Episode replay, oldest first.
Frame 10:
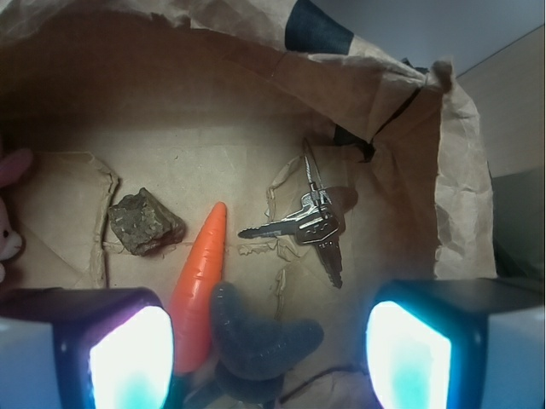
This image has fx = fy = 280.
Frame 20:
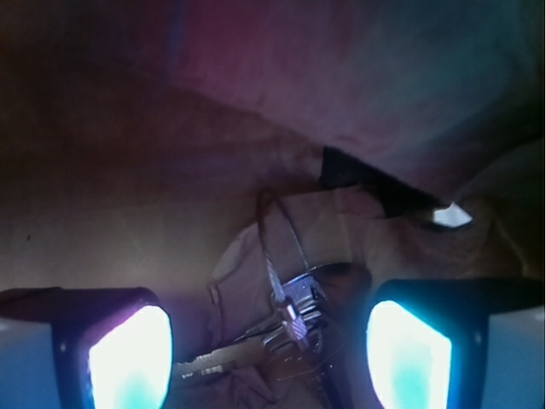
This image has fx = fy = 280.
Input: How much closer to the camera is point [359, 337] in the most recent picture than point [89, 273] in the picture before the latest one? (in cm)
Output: 5.2 cm.
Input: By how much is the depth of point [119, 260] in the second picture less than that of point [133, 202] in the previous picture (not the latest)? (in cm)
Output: 6.0 cm.
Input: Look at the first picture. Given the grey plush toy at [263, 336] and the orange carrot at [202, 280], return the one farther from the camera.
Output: The orange carrot.
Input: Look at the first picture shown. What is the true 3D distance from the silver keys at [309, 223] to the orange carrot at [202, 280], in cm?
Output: 7.8 cm.
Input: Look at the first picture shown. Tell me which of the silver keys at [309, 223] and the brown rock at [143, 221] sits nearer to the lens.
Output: The brown rock.
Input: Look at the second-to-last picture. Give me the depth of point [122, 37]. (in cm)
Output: 12.2 cm.
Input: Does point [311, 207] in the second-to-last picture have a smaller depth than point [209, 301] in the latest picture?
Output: No.
